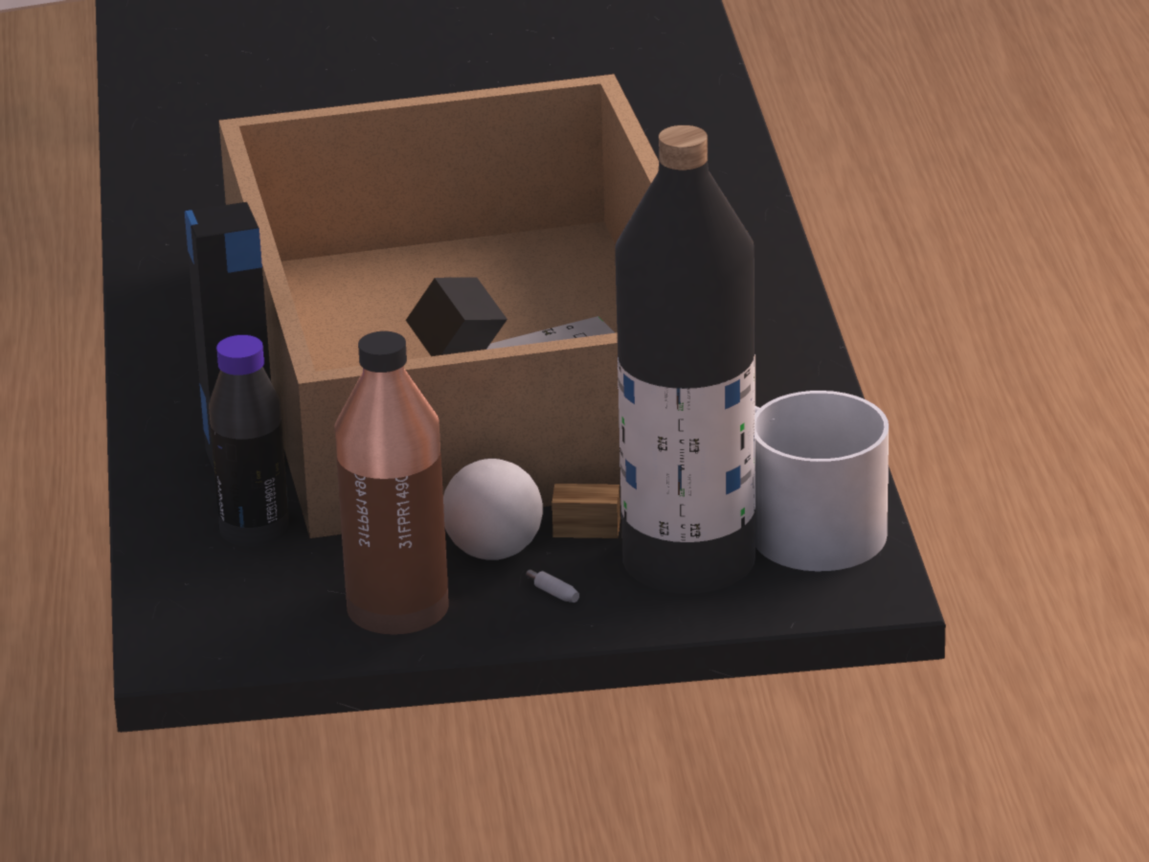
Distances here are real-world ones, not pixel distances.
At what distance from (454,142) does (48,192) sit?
189.6 cm

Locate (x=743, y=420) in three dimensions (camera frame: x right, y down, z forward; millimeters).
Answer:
(108, -6, 2497)

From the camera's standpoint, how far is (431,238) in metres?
2.961

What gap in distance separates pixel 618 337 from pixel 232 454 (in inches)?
10.93

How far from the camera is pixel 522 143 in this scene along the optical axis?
293.6 cm

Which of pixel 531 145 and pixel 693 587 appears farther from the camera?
pixel 531 145

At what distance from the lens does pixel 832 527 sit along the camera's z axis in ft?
8.350

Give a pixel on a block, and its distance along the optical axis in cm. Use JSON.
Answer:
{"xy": [456, 317], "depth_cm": 271.4}

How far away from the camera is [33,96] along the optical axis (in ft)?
16.296

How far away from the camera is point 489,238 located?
2967 millimetres

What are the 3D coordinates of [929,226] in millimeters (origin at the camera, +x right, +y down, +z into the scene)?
(419, -241, 4599)

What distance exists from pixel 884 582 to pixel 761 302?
386 millimetres

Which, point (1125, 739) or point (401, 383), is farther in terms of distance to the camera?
point (1125, 739)

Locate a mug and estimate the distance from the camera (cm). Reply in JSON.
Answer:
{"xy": [821, 480], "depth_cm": 252.6}

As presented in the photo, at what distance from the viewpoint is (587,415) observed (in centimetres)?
261.1

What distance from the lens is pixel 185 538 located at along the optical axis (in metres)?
2.617

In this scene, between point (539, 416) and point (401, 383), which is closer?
point (401, 383)

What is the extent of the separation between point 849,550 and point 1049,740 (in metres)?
1.197

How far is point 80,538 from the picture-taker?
13.315 ft
